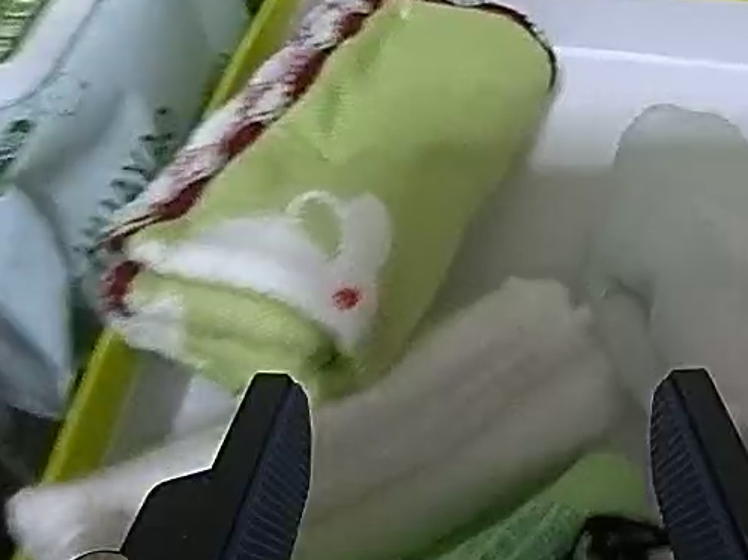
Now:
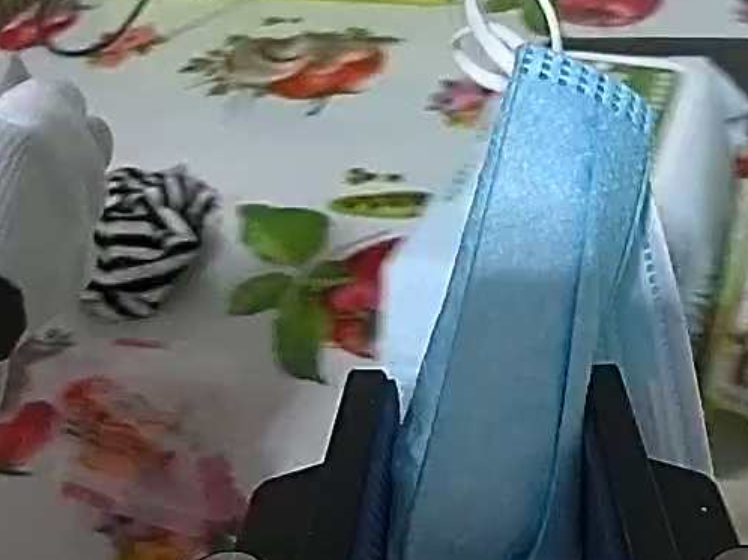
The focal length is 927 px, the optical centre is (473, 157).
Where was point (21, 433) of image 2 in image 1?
out of view
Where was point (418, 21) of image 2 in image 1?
out of view
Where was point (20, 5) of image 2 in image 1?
out of view
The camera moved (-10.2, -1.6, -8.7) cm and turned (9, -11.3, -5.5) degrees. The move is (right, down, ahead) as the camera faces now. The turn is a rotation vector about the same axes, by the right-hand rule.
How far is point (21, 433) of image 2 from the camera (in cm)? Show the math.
Match in image 1: out of view, so can't triangulate
Depth by eye: about 29.5 cm
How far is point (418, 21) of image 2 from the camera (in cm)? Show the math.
Match in image 1: out of view, so can't triangulate
Depth by eye: about 51.0 cm
